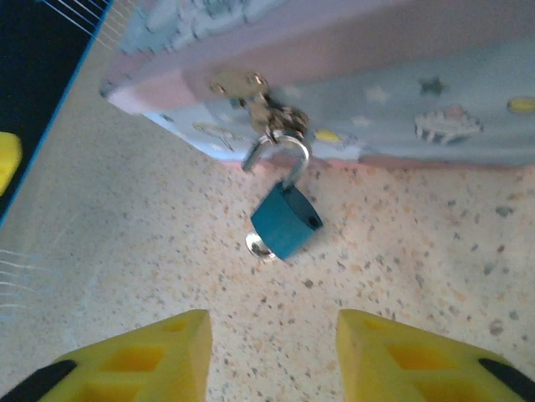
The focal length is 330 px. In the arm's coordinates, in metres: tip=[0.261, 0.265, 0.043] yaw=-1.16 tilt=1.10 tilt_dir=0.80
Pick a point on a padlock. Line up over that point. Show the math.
Padlock: pixel (285, 219)
Where the gripper would land: (332, 338)
Gap right in the image ≈ -0.005 m
Gap up in the image ≈ 0.041 m
Image right, in the arm's axes = (cos(yaw), sin(yaw)) = (cos(-1.16), sin(-1.16)) = (0.399, -0.917)
Image up, in the arm's axes = (-sin(yaw), cos(yaw)) = (0.917, 0.399)
Move = gap right * image right + gap up * image up = -0.005 * (0.399, -0.917) + 0.041 * (0.917, 0.399) = (0.036, 0.021) m
Goal = tip + move = (0.261, 0.265) + (0.036, 0.021) = (0.297, 0.286) m
Distance to move = sqrt(0.036^2 + 0.021^2) = 0.042 m
Lined up to begin with (within 0.02 m)? 0.042 >= 0.02, so no
